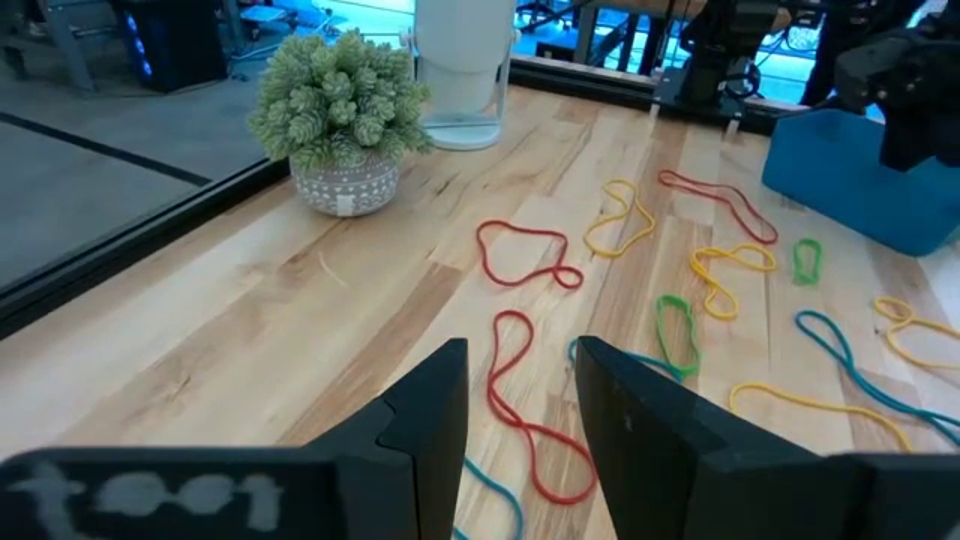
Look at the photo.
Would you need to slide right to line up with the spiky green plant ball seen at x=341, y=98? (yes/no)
no

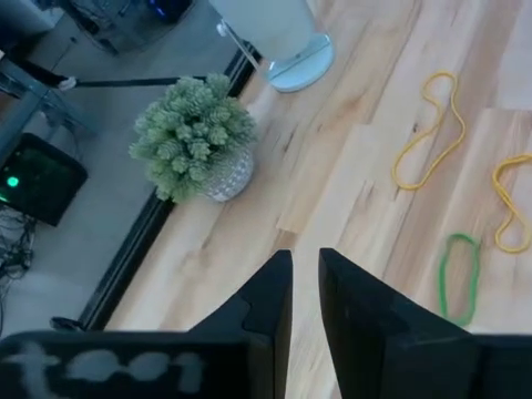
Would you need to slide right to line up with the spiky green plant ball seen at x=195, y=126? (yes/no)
no

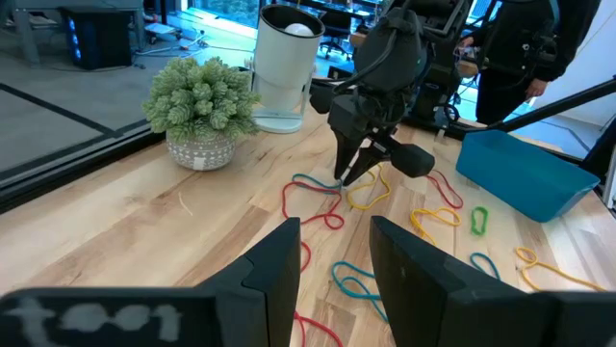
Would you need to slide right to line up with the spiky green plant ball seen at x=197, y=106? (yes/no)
no

